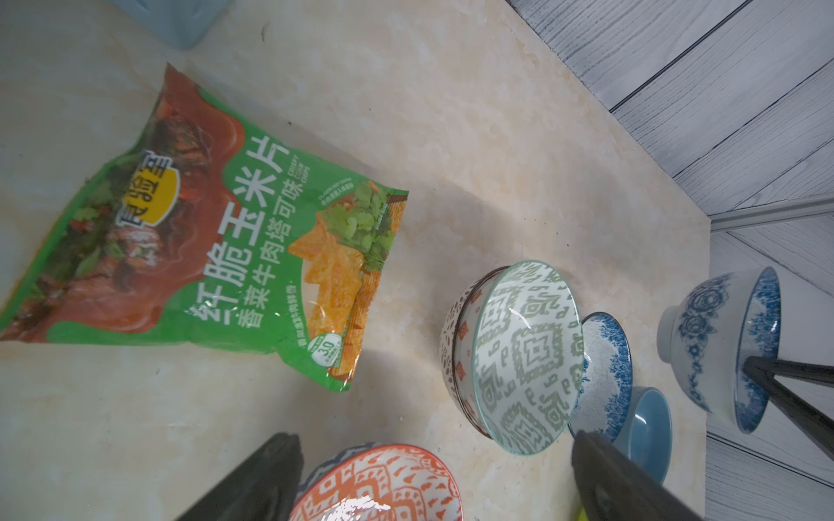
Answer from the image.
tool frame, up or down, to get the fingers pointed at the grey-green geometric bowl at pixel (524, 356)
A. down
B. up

A.

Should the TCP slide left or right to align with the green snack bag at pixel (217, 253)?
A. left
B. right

A.

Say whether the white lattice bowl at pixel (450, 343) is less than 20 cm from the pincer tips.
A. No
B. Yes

B.

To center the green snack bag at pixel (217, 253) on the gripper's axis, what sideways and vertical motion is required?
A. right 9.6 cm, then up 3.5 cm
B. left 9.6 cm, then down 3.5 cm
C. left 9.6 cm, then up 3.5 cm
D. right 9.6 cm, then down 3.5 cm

C.

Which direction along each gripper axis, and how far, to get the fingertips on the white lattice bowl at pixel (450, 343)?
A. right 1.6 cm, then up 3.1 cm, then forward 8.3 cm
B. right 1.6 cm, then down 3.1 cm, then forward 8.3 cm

B.

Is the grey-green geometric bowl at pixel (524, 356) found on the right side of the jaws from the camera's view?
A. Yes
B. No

A.

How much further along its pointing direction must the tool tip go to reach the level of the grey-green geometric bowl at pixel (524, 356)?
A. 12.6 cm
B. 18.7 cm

A.

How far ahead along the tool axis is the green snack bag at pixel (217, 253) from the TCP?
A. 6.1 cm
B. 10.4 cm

A.

